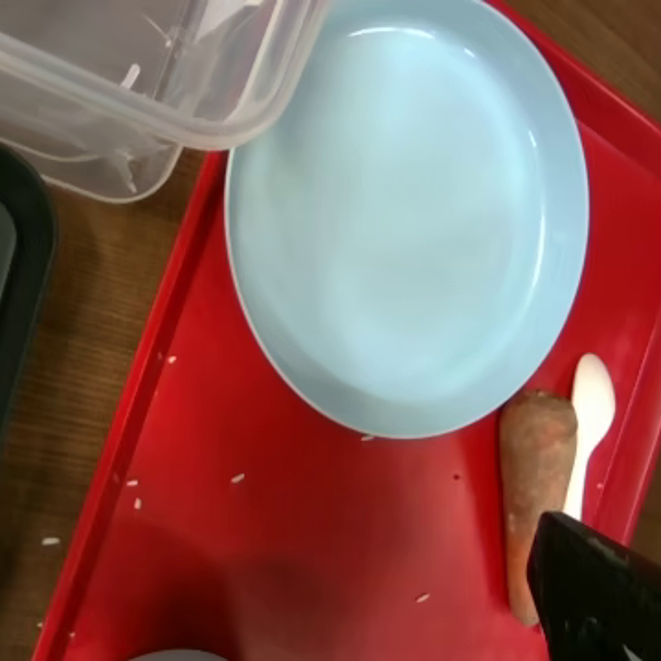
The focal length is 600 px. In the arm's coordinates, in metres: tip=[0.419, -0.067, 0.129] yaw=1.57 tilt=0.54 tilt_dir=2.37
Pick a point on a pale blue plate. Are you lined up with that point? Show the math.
Pale blue plate: pixel (410, 202)
Going straight down, the gripper lands at: (99, 394)
Offset right in the picture ≈ 0.136 m
Offset up in the picture ≈ 0.079 m
Picture right, in the arm's axes = (cos(yaw), sin(yaw)) = (cos(1.57), sin(1.57)) = (0.001, 1.000)
Picture up, in the arm's axes = (-sin(yaw), cos(yaw)) = (-1.000, 0.001)
Move = offset right · picture right + offset up · picture up = 0.136 · (0.001, 1.000) + 0.079 · (-1.000, 0.001) = (-0.079, 0.136) m
Target = tip + move = (0.419, -0.067) + (-0.079, 0.136) = (0.340, 0.069) m
Length of the move = √((-0.079)² + 0.136²) = 0.157 m
Lined up (within 0.02 m)? 0.157 ≥ 0.02, so no
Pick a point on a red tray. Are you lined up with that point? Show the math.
Red tray: pixel (206, 515)
Going straight down, the gripper lands at: (99, 394)
Offset right in the picture ≈ 0.042 m
Offset up in the picture ≈ -0.052 m
Picture right, in the arm's axes = (cos(yaw), sin(yaw)) = (cos(1.57), sin(1.57)) = (0.001, 1.000)
Picture up, in the arm's axes = (-sin(yaw), cos(yaw)) = (-1.000, 0.001)
Move = offset right · picture right + offset up · picture up = 0.042 · (0.001, 1.000) + (-0.052) · (-1.000, 0.001) = (0.052, 0.042) m
Target = tip + move = (0.419, -0.067) + (0.052, 0.042) = (0.471, -0.025) m
Length of the move = √(0.052² + 0.042²) = 0.067 m
Lined up (within 0.02 m)? 0.067 ≥ 0.02, so no
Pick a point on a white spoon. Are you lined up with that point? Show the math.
White spoon: pixel (590, 404)
Going straight down, the gripper lands at: (99, 394)
Offset right in the picture ≈ 0.259 m
Offset up in the picture ≈ -0.021 m
Picture right, in the arm's axes = (cos(yaw), sin(yaw)) = (cos(1.57), sin(1.57)) = (0.001, 1.000)
Picture up, in the arm's axes = (-sin(yaw), cos(yaw)) = (-1.000, 0.001)
Move = offset right · picture right + offset up · picture up = 0.259 · (0.001, 1.000) + (-0.021) · (-1.000, 0.001) = (0.021, 0.259) m
Target = tip + move = (0.419, -0.067) + (0.021, 0.259) = (0.440, 0.192) m
Length of the move = √(0.021² + 0.259²) = 0.260 m
Lined up (within 0.02 m)? 0.260 ≥ 0.02, so no
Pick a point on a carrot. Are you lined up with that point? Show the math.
Carrot: pixel (538, 496)
Going straight down, the gripper lands at: (99, 394)
Offset right in the picture ≈ 0.200 m
Offset up in the picture ≈ -0.057 m
Picture right, in the arm's axes = (cos(yaw), sin(yaw)) = (cos(1.57), sin(1.57)) = (0.001, 1.000)
Picture up, in the arm's axes = (-sin(yaw), cos(yaw)) = (-1.000, 0.001)
Move = offset right · picture right + offset up · picture up = 0.200 · (0.001, 1.000) + (-0.057) · (-1.000, 0.001) = (0.057, 0.200) m
Target = tip + move = (0.419, -0.067) + (0.057, 0.200) = (0.476, 0.133) m
Length of the move = √(0.057² + 0.200²) = 0.208 m
Lined up (within 0.02 m)? 0.208 ≥ 0.02, so no
